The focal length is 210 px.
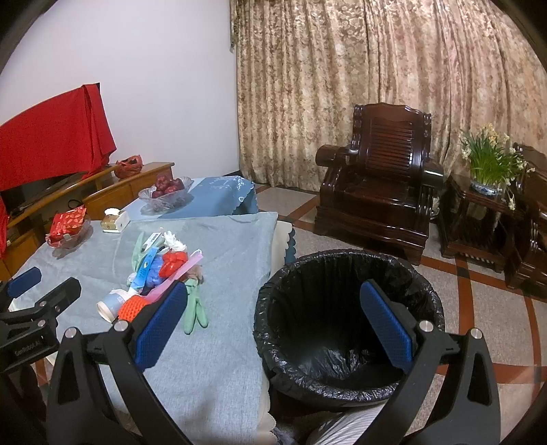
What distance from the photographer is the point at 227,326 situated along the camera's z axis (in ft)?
1.08

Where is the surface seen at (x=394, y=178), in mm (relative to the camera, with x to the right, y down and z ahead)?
(983, -373, 1493)

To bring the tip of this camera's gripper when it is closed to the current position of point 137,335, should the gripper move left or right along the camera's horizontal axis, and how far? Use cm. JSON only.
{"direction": "left", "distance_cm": 5.7}

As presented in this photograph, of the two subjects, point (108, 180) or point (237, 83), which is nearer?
point (108, 180)

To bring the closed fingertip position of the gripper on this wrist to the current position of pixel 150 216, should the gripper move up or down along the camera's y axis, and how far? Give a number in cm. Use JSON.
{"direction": "up", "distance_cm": 7.1}

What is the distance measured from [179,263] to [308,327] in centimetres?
34.0

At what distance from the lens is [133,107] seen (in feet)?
4.55

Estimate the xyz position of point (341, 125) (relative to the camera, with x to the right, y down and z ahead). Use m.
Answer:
(0.660, -0.968, 1.826)

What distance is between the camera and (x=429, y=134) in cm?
120.2

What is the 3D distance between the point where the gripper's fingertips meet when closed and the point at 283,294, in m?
0.28

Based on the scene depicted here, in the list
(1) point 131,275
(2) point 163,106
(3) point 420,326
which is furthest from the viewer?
(2) point 163,106

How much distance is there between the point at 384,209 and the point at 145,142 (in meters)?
2.08

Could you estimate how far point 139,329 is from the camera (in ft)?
0.22

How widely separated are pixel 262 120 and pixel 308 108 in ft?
2.02

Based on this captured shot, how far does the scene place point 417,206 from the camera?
1.03 metres

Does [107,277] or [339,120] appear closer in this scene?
[107,277]

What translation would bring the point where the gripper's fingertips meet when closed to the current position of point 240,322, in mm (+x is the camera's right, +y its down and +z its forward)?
(-60, 133, 204)

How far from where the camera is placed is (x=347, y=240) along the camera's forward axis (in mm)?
1429

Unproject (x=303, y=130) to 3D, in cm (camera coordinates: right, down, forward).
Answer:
(31.6, -101.5, 210.1)

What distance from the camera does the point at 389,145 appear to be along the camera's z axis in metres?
1.46

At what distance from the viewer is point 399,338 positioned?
6.6 centimetres

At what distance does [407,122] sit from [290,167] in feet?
4.59

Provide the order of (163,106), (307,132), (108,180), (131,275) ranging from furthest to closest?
(307,132)
(163,106)
(108,180)
(131,275)

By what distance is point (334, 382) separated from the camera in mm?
408

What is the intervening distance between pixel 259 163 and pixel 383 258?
2364mm

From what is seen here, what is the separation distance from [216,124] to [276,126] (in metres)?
0.73

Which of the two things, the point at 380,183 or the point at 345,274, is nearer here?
the point at 345,274
